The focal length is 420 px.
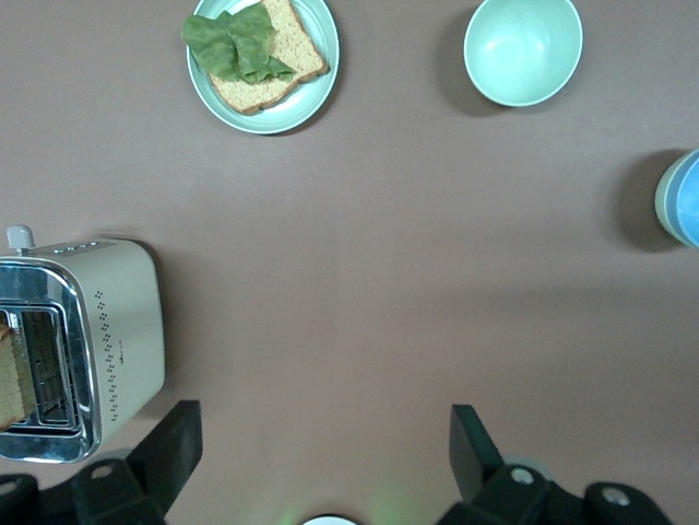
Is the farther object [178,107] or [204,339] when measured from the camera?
[204,339]

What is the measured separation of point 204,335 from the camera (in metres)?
0.647

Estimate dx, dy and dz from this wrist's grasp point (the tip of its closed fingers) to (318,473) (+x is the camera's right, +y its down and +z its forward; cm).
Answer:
(-4.6, 27.0, 51.6)

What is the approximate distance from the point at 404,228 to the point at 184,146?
1.085ft

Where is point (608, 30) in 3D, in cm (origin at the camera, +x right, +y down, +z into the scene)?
(32.1, -29.7, 52.6)

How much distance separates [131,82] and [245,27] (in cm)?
18.6

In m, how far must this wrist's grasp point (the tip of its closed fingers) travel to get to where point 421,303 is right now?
0.461

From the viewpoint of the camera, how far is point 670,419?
617mm

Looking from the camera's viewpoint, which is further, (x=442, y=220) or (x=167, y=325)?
(x=167, y=325)

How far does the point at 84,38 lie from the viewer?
1.878ft

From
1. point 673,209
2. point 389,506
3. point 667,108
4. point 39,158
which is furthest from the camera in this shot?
point 389,506

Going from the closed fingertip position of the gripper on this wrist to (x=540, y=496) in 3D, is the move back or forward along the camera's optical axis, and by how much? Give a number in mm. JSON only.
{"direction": "back", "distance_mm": 67}

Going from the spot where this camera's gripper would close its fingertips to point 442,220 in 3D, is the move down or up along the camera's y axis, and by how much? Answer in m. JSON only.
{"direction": "up", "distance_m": 0.127}

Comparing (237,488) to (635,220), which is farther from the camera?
(237,488)

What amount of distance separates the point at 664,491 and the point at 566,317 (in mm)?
320

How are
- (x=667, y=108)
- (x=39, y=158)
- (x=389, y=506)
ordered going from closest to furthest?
(x=667, y=108) < (x=39, y=158) < (x=389, y=506)

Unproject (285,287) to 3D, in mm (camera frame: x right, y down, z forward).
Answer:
(-99, 29, 622)

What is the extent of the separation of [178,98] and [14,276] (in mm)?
300

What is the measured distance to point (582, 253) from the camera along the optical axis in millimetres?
581

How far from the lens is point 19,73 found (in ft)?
1.927

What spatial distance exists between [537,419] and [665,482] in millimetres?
217

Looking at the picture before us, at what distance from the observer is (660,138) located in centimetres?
54.6

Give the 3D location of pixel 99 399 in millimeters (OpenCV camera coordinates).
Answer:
(-295, 154, 490)

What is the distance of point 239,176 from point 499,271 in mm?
390

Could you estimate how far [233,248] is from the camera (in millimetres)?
617

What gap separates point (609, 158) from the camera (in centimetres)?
55.5

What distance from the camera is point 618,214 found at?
1.863ft
